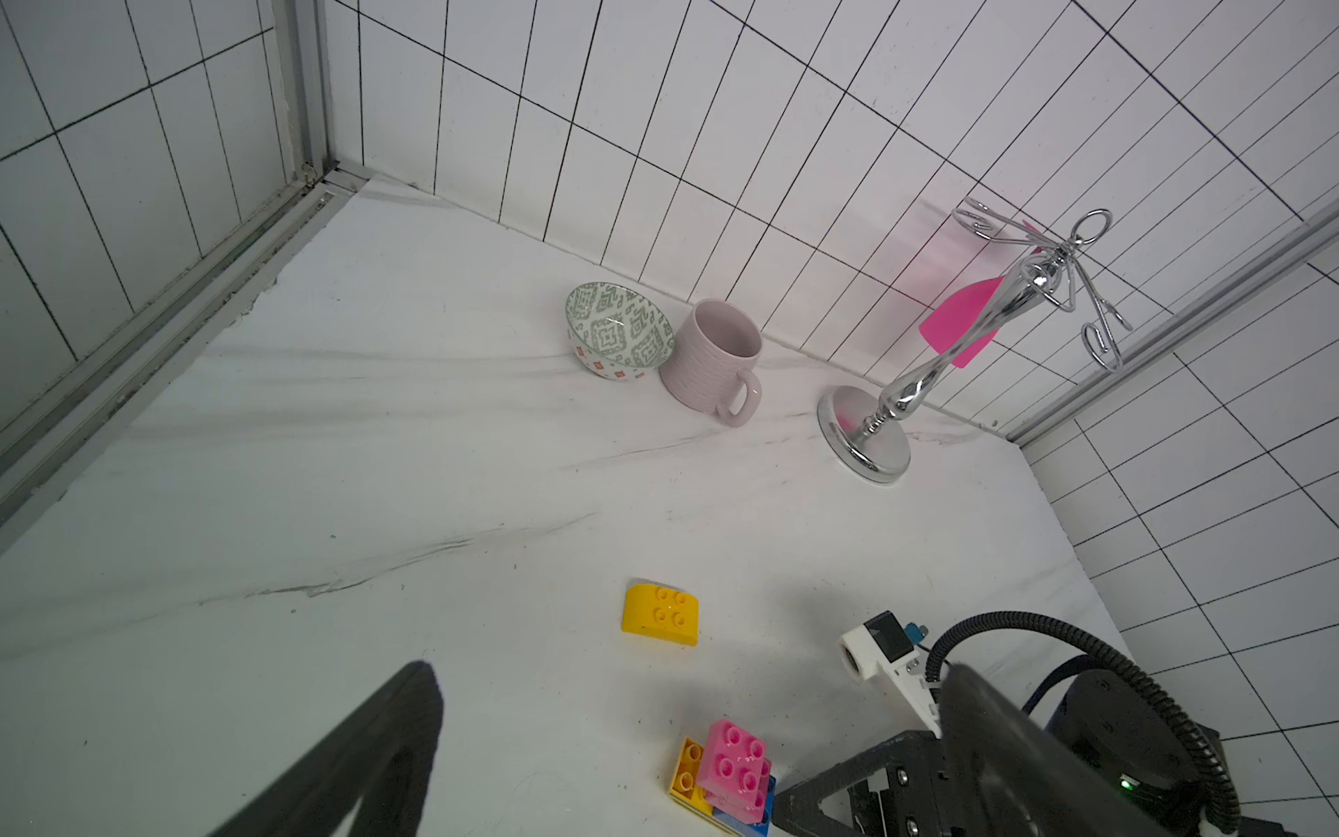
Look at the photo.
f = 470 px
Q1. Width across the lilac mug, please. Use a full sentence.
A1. The lilac mug is approximately 9.7cm in width.

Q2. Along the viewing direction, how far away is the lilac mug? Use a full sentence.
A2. The camera is separated from the lilac mug by 49.5cm.

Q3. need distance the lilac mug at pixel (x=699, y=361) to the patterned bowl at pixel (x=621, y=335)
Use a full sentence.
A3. From the lilac mug at pixel (x=699, y=361) to the patterned bowl at pixel (x=621, y=335) it is 9.5cm.

